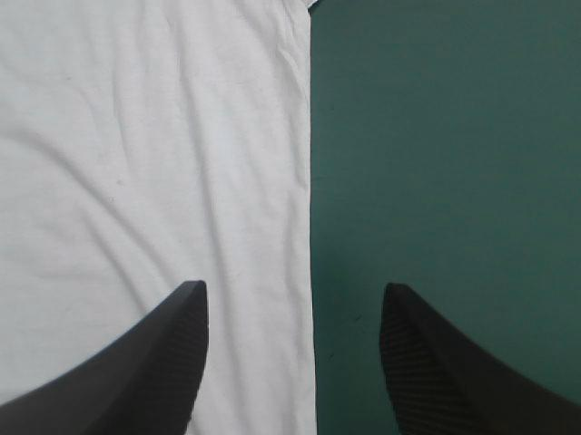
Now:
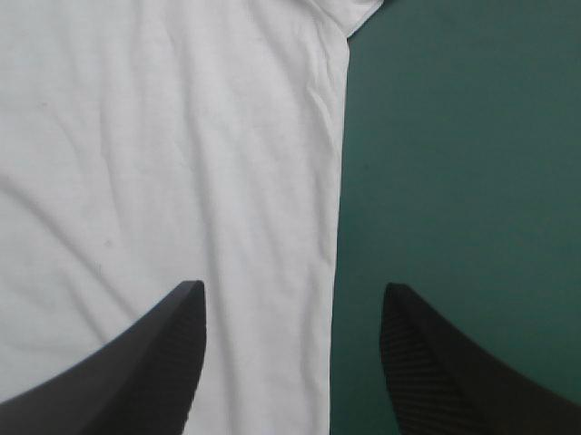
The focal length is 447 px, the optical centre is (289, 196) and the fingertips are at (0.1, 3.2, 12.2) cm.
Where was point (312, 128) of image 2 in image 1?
[284, 79]
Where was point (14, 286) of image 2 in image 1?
[41, 224]
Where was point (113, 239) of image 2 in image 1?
[123, 179]
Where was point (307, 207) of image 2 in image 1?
[284, 145]
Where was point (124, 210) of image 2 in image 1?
[133, 155]
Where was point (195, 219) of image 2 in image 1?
[192, 160]
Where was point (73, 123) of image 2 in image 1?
[91, 91]
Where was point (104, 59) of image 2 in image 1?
[116, 41]
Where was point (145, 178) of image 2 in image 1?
[149, 130]
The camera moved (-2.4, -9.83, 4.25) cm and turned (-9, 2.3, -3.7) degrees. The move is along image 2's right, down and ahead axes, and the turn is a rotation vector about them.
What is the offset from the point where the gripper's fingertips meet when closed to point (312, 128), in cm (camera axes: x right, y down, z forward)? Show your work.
In image 1: (284, 79)
Lens distortion: small
Corrected for the turn = (284, 79) rotated by (9, -2.3, 3.7) degrees = (276, -1)
Parallax in y = -1 - 128 = -129 px
Pixels from centre = -1 - 196 = -197 px
Depth = (focal length * move down - pixels from centre * move ahead) / parallax = (447 * (-9.83) - (-197) * 4.25) / (-129) = (-4394.01 - (-837.25)) / (-129) = -3556.76 / (-129) = 27.6 cm
Right of the camera = (x - centre x) * depth / focal length = (312 - 289) * 27.6 / 447 = 1.4 cm
Down from the camera = (y - centre y) * depth / focal length = (128 - 196) * 27.6 / 447 = -4.2 cm
From the fingertips = (right, down, depth) - fingertips = (1.4, -4.2, 27.6) - (0.1, 3.2, 12.2) = (1.3, -7.4, 15.4) cm
Between the fingers? no
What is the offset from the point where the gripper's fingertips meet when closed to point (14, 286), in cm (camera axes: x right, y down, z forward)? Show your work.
In image 1: (41, 224)
Lens distortion: small
Corrected for the turn = (41, 224) rotated by (9, -2.3, 3.7) degrees = (17, 136)
Parallax in y = 136 - 286 = -150 px
Pixels from centre = 136 - 196 = -60 px
Depth = (focal length * move down - pixels from centre * move ahead) / parallax = (447 * (-9.83) - (-60) * 4.25) / (-150) = (-4394.01 - (-255)) / (-150) = -4139.01 / (-150) = 27.6 cm
Right of the camera: about -16.7 cm
Down from the camera: about 5.5 cm
From the fingertips = (right, down, depth) - fingertips = (-16.7, 5.5, 27.6) - (0.1, 3.2, 12.2) = (-16.8, 2.3, 15.4) cm
Between the fingers? no
